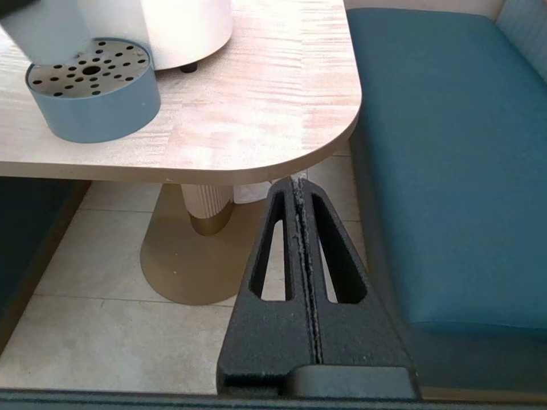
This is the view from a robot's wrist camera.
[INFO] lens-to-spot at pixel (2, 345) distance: 93.1 cm
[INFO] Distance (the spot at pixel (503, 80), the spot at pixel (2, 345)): 152.5 cm
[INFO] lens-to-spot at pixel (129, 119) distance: 35.9 cm
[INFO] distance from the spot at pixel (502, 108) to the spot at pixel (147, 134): 91.4 cm
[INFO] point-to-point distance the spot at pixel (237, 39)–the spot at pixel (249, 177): 26.5 cm
